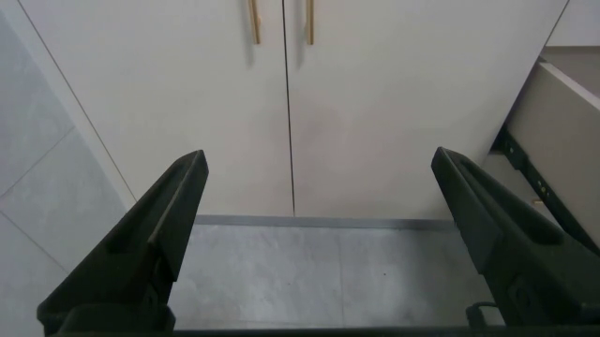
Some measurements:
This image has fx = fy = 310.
Point to any cabinet doors, then give the depth in inches. (280, 94), 21.7 in
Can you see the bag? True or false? False
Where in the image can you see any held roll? I don't see any held roll in this image.
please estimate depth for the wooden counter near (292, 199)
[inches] I'd need a view that shows the wooden counter, and this one doesn't.
